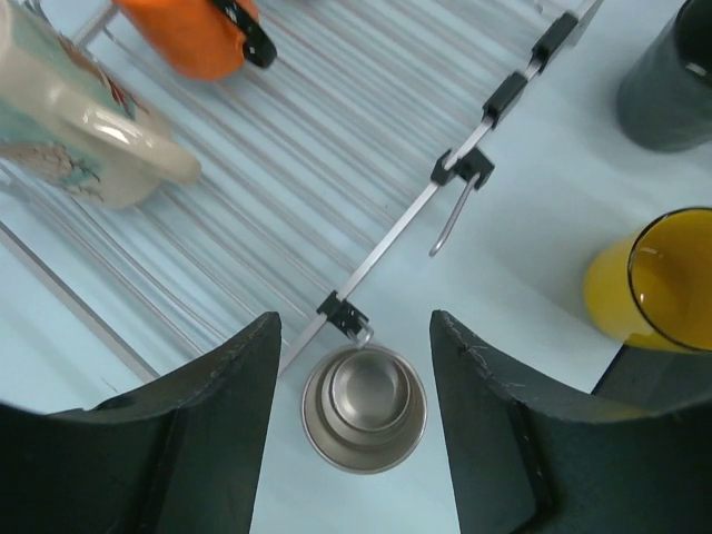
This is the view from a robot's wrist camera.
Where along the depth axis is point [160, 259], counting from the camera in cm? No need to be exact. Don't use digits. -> thirty-six centimetres
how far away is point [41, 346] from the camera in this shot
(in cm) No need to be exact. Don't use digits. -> thirty-six centimetres
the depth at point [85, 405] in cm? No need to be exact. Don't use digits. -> thirty-five centimetres
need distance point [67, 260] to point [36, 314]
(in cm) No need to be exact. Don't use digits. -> five centimetres
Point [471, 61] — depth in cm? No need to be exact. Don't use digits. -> thirty-seven centimetres
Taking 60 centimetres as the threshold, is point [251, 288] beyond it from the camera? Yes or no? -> no
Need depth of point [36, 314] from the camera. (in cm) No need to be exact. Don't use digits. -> thirty-six centimetres
